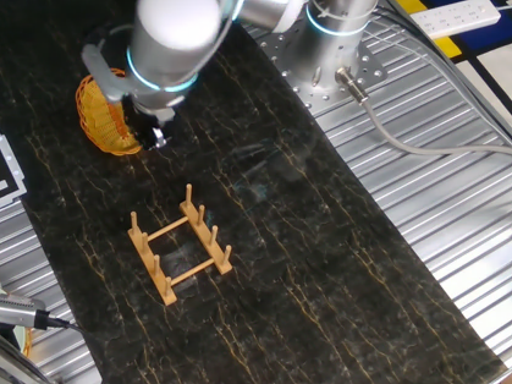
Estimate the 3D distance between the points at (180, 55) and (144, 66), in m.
0.068
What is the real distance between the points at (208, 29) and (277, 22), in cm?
15.7
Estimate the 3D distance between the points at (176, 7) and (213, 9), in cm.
4.0
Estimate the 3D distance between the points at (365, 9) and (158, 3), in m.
0.564
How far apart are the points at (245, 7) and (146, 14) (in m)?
0.164
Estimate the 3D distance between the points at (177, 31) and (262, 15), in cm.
16.9
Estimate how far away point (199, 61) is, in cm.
70.1
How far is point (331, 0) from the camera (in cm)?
101.4
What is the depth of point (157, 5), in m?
0.596
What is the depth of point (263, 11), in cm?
72.4
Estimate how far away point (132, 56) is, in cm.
72.3
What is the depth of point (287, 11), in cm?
72.0
